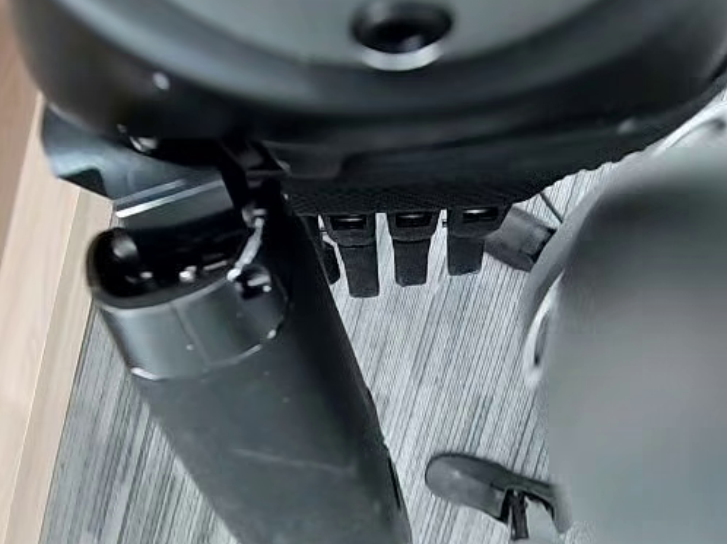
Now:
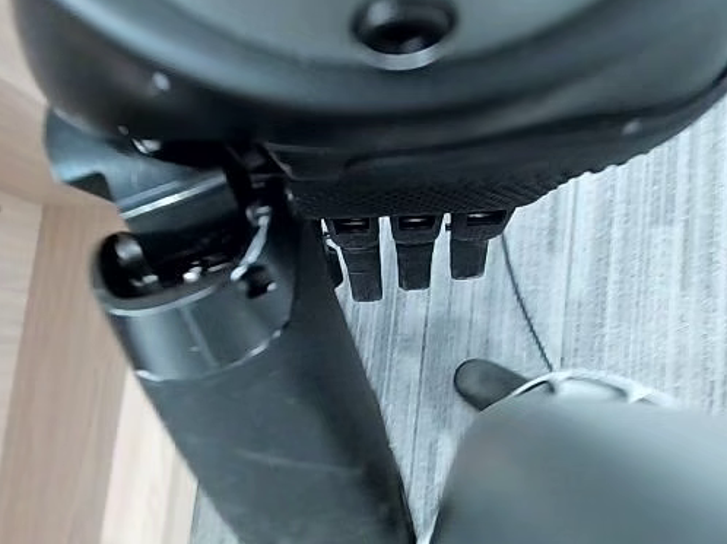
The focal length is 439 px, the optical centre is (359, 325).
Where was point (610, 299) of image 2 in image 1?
hidden
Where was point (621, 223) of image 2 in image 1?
hidden
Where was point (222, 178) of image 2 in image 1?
on the gripper
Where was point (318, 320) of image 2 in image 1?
on the gripper
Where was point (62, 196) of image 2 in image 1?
out of view
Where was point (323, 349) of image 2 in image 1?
on the gripper
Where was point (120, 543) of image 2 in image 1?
out of view
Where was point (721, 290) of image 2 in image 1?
hidden
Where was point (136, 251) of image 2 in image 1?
on the gripper
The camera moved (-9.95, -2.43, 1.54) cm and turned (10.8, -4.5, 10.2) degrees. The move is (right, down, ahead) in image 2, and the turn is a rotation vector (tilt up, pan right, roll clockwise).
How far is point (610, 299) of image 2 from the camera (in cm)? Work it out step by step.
Same point in image 1: hidden, so can't triangulate
Depth: about 53.7 cm
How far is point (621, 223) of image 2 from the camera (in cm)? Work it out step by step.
Same point in image 1: hidden, so can't triangulate
Depth: about 54.4 cm
